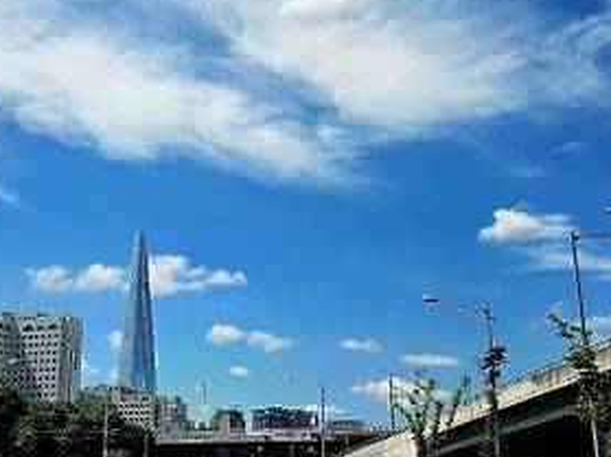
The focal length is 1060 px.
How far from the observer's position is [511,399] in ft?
208

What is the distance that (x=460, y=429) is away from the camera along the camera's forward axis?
76.5m

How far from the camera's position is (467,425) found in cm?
7457

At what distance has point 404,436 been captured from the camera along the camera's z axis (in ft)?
264

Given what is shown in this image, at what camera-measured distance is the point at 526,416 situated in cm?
6404

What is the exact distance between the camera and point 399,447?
264ft
